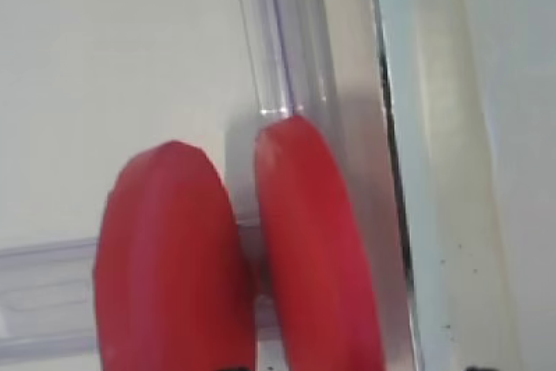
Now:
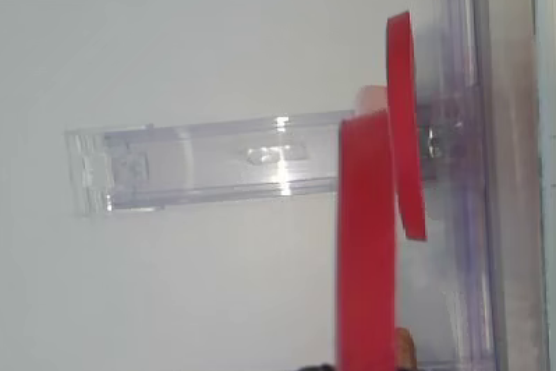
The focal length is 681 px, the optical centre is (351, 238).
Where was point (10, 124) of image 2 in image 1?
out of view
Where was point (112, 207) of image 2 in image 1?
out of view
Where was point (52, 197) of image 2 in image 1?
out of view
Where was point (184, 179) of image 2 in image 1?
out of view
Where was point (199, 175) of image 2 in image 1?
out of view
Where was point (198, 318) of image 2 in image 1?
out of view
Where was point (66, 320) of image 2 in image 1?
out of view
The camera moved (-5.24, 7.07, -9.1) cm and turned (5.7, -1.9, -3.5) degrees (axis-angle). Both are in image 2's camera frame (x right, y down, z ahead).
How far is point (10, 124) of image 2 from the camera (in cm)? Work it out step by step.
Match in image 1: out of view, so can't triangulate
Depth ≈ 31.2 cm
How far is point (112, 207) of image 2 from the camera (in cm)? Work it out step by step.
Match in image 1: out of view, so can't triangulate
Depth ≈ 31.1 cm
